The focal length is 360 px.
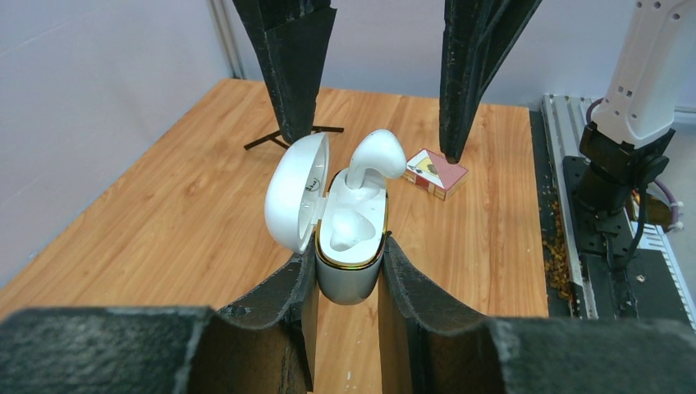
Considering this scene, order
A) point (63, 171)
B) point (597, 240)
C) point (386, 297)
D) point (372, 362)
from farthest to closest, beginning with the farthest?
1. point (63, 171)
2. point (597, 240)
3. point (372, 362)
4. point (386, 297)

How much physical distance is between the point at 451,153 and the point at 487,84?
1.29 inches

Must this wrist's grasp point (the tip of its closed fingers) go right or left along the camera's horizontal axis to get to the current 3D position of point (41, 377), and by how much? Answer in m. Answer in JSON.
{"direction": "left", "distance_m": 0.025}

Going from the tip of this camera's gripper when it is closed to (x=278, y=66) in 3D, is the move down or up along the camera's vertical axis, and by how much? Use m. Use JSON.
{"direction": "up", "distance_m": 0.068}

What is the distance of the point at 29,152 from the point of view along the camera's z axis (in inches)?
19.36

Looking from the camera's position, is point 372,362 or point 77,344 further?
point 372,362

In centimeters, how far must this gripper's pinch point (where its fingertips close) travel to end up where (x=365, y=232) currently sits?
3.5

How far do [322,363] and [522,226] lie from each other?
335mm

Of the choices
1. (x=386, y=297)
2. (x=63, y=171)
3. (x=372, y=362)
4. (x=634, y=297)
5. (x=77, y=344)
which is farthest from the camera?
(x=63, y=171)

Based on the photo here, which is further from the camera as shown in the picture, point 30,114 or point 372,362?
point 30,114

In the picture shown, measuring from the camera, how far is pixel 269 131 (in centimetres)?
70.4

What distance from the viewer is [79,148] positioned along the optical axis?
557mm

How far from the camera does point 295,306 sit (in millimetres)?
79

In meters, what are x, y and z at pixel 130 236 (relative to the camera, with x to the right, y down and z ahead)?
(-0.340, 0.055, 0.535)

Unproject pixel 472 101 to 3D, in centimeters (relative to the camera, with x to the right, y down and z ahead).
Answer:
(3.9, -3.3, 11.8)

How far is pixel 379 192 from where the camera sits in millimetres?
130

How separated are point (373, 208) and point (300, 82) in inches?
2.48

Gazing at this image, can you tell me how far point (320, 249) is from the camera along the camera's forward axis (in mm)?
111

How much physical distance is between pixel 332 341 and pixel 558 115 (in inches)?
24.10

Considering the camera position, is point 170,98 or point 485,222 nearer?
point 485,222

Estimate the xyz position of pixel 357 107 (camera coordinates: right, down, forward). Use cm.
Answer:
(0.6, -19.5, 74.9)

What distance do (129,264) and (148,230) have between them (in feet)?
0.204

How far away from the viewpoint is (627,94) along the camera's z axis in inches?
15.20

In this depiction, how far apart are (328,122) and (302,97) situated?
57.8cm

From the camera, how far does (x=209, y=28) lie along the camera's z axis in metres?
0.797

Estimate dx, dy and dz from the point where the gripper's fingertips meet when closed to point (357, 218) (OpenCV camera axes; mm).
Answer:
(2, -11, -30)

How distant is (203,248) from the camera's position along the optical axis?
0.513m
